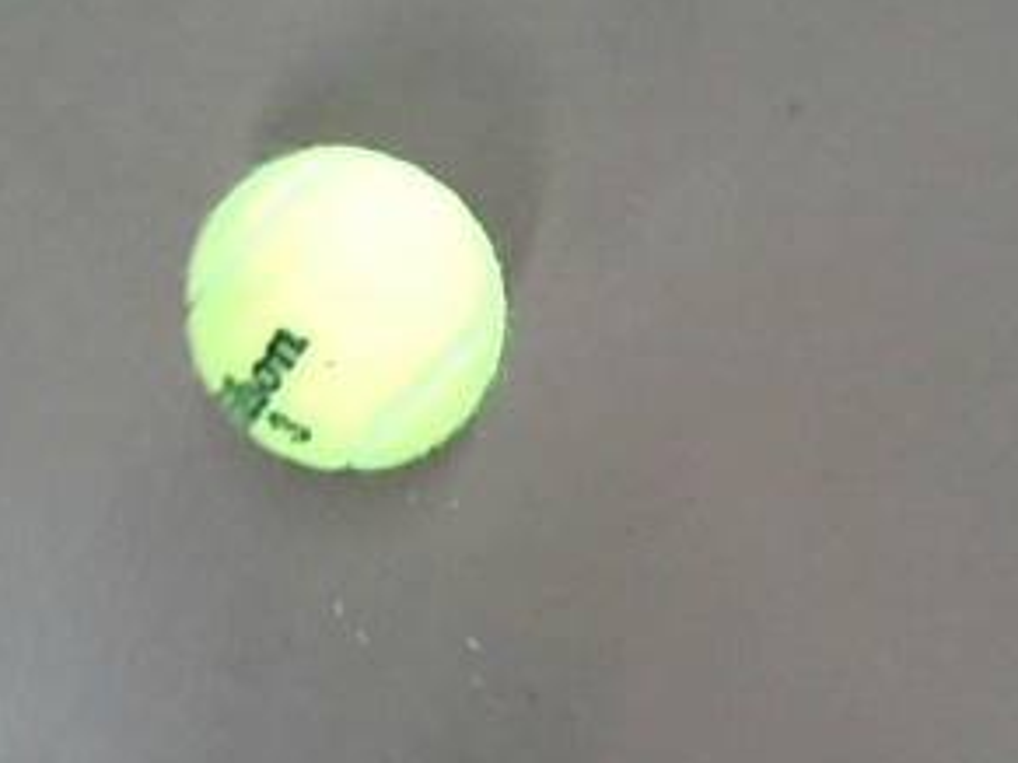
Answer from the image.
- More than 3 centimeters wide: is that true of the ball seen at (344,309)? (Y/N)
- Y
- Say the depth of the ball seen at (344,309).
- 26.7 centimeters
